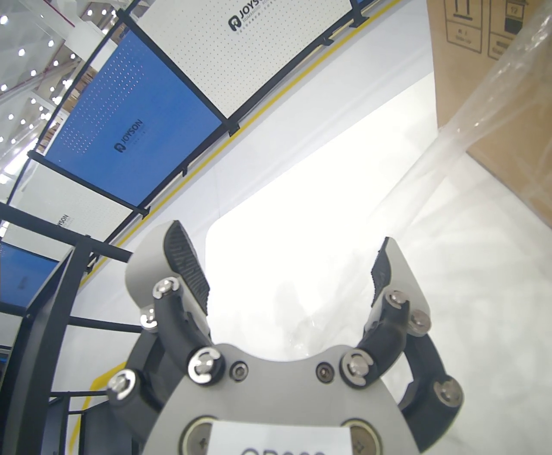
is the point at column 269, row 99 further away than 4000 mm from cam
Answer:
nope
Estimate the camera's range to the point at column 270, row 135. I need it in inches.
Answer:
64.6 in
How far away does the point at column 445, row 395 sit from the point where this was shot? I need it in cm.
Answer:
6.2 cm
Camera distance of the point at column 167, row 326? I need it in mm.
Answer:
67 mm
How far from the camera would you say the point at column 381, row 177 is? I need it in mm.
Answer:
241 mm
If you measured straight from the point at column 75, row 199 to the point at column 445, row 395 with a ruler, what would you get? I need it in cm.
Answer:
292.1 cm
